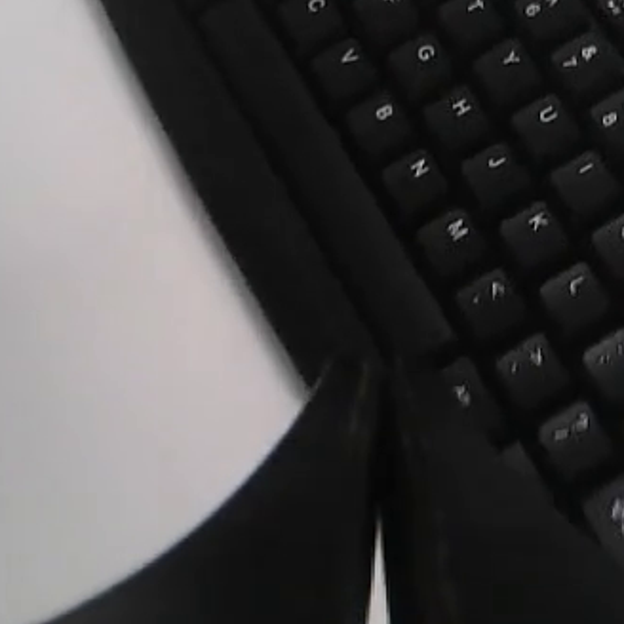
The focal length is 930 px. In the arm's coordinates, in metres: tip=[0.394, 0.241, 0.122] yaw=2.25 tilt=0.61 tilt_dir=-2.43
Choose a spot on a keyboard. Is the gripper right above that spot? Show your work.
Keyboard: at (474, 145)
Spot straight below the gripper: (372, 466)
Gap right in the picture ≈ 0.026 m
Gap up in the picture ≈ 0.083 m
Picture right, in the arm's axes = (cos(yaw), sin(yaw)) = (cos(2.25), sin(2.25)) = (-0.628, 0.778)
Picture up, in the arm's axes = (-sin(yaw), cos(yaw)) = (-0.778, -0.628)
Move = gap right * picture right + gap up * picture up = 0.026 * (-0.628, 0.778) + 0.083 * (-0.778, -0.628) = (-0.081, -0.032) m
Goal = tip + move = (0.394, 0.241) + (-0.081, -0.032) = (0.313, 0.209) m
Length of the move = sqrt((-0.081)^2 + (-0.032)^2) = 0.087 m
Lined up (within 0.02 m)? 0.087 >= 0.02, so no
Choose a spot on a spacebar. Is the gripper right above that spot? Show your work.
Spacebar: at (347, 221)
Spot straight below the gripper: (372, 466)
Gap right in the picture ≈ -0.008 m
Gap up in the picture ≈ 0.062 m
Picture right, in the arm's axes = (cos(yaw), sin(yaw)) = (cos(2.25), sin(2.25)) = (-0.628, 0.778)
Picture up, in the arm's axes = (-sin(yaw), cos(yaw)) = (-0.778, -0.628)
Move = gap right * picture right + gap up * picture up = -0.008 * (-0.628, 0.778) + 0.062 * (-0.778, -0.628) = (-0.043, -0.045) m
Goal = tip + move = (0.394, 0.241) + (-0.043, -0.045) = (0.351, 0.196) m
Length of the move = sqrt((-0.043)^2 + (-0.045)^2) = 0.062 m
Lined up (within 0.02 m)? 0.062 >= 0.02, so no
